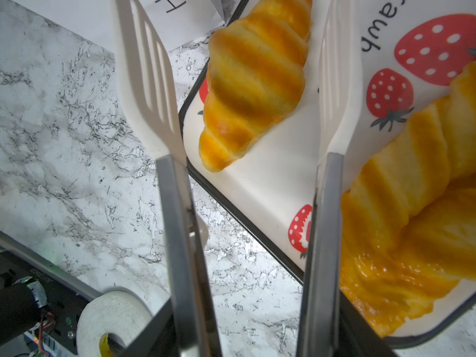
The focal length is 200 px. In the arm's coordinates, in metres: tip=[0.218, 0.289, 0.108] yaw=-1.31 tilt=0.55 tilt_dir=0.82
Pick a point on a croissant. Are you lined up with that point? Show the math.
Croissant: at (259, 48)
Spot straight below the gripper: (288, 229)
Gap right in the picture ~ -0.011 m
Gap up in the picture ~ 0.127 m
Picture right, in the arm's axes = (cos(yaw), sin(yaw)) = (cos(-1.31), sin(-1.31)) = (0.258, -0.966)
Picture up, in the arm's axes = (-sin(yaw), cos(yaw)) = (0.966, 0.258)
Move = gap right * picture right + gap up * picture up = -0.011 * (0.258, -0.966) + 0.127 * (0.966, 0.258) = (0.120, 0.043) m
Target = tip + move = (0.218, 0.289) + (0.120, 0.043) = (0.338, 0.332) m
Distance to move = sqrt(0.120**2 + 0.043**2) = 0.127 m
Lined up (within 0.02 m)? 0.127 >= 0.02, so no
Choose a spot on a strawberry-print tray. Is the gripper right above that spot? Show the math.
Strawberry-print tray: at (422, 37)
Spot straight below the gripper: (288, 229)
Gap right in the picture ~ 0.100 m
Gap up in the picture ~ 0.141 m
Picture right, in the arm's axes = (cos(yaw), sin(yaw)) = (cos(-1.31), sin(-1.31)) = (0.258, -0.966)
Picture up, in the arm's axes = (-sin(yaw), cos(yaw)) = (0.966, 0.258)
Move = gap right * picture right + gap up * picture up = 0.100 * (0.258, -0.966) + 0.141 * (0.966, 0.258) = (0.162, -0.060) m
Target = tip + move = (0.218, 0.289) + (0.162, -0.060) = (0.380, 0.229) m
Distance to move = sqrt(0.162**2 + (-0.060)**2) = 0.173 m
Lined up (within 0.02 m)? 0.173 >= 0.02, so no
